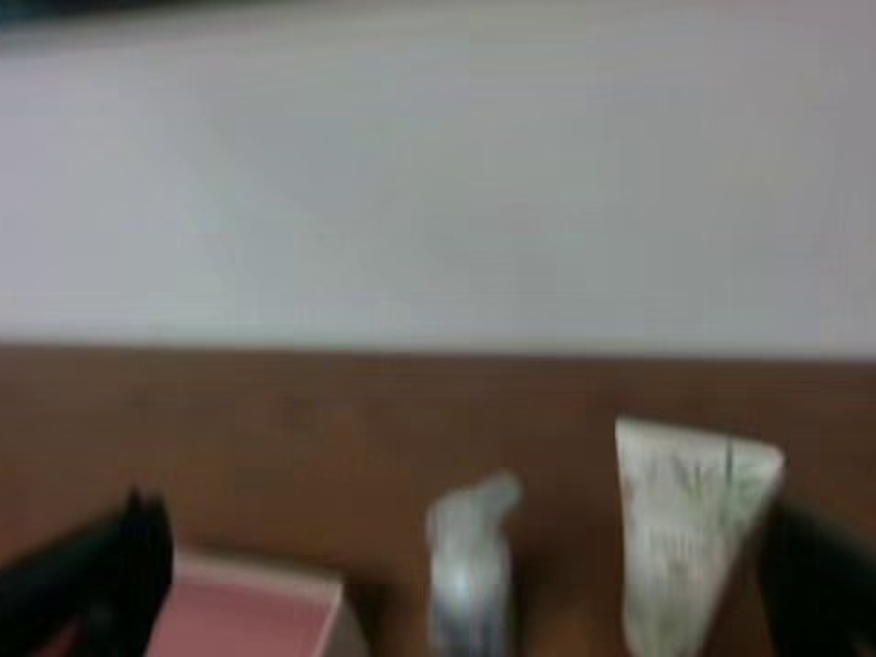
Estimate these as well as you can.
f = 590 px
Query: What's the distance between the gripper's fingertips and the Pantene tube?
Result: Roughly 9.0 inches
